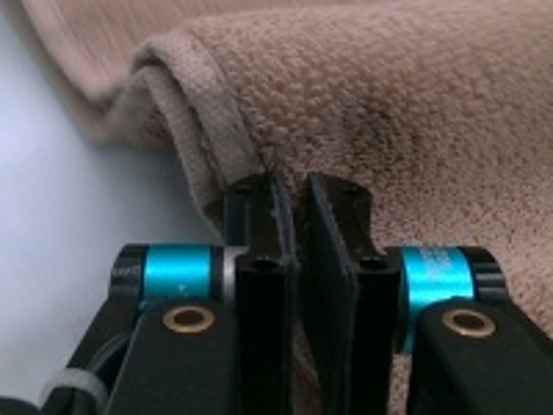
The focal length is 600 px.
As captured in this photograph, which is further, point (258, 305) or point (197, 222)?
point (197, 222)

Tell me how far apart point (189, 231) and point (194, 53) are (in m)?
0.031

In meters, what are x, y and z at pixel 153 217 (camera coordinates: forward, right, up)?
(0.117, -0.025, -0.002)

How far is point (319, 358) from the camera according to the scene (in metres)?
0.088

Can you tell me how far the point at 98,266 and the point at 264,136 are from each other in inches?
1.72

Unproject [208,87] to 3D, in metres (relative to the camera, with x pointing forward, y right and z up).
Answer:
(0.094, -0.011, 0.019)

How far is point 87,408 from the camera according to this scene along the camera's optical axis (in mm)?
63

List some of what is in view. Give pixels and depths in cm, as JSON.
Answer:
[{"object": "towel", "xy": [546, 100], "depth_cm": 12.3}]

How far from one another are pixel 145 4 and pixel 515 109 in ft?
0.291

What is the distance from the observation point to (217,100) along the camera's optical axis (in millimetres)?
94

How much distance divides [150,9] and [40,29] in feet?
0.091

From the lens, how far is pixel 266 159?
99 millimetres

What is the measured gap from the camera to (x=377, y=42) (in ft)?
0.348

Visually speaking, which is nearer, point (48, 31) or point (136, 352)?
point (136, 352)

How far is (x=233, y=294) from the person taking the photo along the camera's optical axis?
0.262ft

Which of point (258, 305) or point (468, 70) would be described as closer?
point (258, 305)

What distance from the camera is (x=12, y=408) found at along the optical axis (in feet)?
0.195

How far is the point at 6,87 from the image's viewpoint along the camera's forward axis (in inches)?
5.17
